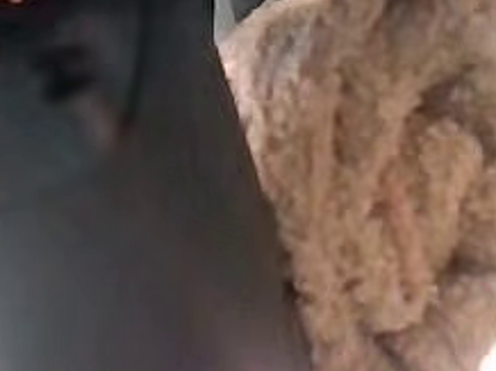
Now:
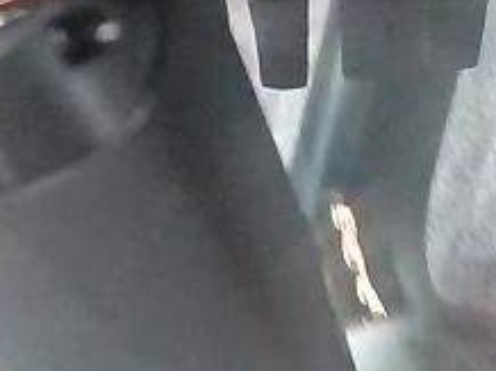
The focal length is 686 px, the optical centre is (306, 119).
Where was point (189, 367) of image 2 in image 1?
moved
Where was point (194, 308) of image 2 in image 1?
moved
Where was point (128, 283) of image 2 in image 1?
moved
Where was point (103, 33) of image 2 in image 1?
moved
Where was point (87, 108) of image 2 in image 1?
moved
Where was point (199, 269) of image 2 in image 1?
moved
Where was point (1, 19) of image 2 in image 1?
moved
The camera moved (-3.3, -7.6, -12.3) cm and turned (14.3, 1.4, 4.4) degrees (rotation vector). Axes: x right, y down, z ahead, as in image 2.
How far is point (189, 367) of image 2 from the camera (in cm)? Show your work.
Same point in image 1: it moved, so can't triangulate
Depth by eye ≈ 8.0 cm
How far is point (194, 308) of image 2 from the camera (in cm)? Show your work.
Same point in image 1: it moved, so can't triangulate
Depth by eye ≈ 7.6 cm
